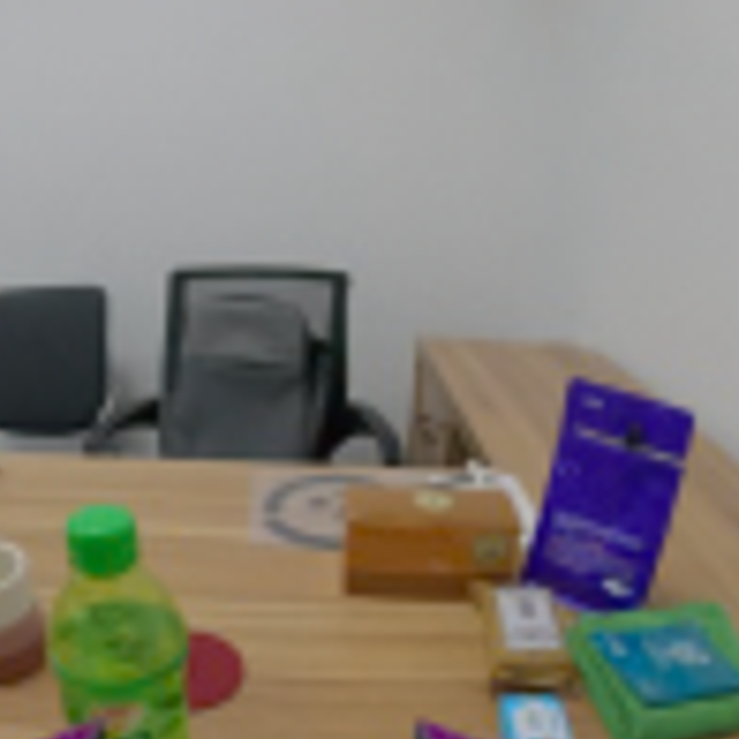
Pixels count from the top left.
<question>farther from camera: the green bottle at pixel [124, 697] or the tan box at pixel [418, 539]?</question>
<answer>tan box</answer>
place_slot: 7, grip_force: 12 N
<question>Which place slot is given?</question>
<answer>Slot 7</answer>
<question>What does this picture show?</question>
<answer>It shows a wood-grain table holding a bottle, a brown box and several colourful packages, with dark office chairs and a plain wall behind it.</answer>
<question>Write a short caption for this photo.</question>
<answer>Assorted packages and a drink bottle sit on a desk in an office.</answer>
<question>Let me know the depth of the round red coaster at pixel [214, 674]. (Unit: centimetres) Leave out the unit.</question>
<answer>42.5</answer>
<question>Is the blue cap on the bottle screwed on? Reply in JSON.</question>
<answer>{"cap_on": true, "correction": "The bottle's cap is green, not blue."}</answer>
